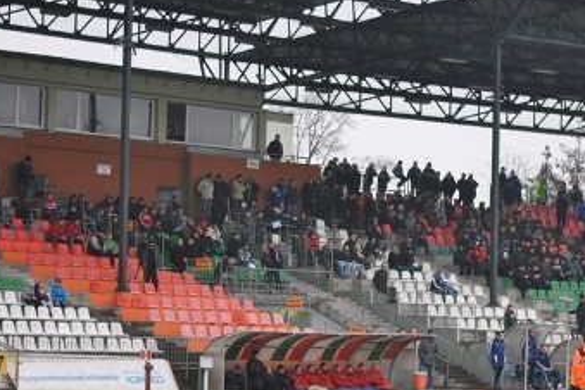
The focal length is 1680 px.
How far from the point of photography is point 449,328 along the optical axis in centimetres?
4944

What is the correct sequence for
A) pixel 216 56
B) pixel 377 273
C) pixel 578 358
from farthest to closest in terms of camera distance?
pixel 216 56 → pixel 377 273 → pixel 578 358

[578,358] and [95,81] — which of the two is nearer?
[578,358]

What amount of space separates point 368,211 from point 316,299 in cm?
829

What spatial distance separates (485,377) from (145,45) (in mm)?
18611

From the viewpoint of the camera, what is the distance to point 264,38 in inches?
2383

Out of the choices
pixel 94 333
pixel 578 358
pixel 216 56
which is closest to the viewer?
pixel 578 358

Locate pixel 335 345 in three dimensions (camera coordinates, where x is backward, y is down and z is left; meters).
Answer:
(-40.61, 3.65, -1.04)

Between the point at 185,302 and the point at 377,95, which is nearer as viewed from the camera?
the point at 185,302

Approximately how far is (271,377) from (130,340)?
181 inches

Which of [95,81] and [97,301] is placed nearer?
[97,301]

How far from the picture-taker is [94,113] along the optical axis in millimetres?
57275

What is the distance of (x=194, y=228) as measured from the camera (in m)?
51.1

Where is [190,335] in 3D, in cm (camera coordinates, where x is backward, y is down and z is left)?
(-4497, 374, 270)

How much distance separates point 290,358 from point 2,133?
17.9 meters

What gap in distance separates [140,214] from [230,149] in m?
9.60

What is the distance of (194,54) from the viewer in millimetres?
61959

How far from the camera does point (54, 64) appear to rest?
5620 cm

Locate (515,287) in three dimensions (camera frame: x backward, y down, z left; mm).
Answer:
(-57840, 3195, -7695)

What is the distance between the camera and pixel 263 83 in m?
63.8

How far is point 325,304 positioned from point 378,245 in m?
6.82

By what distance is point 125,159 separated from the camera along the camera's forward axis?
46177mm

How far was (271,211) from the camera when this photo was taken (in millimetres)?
55701
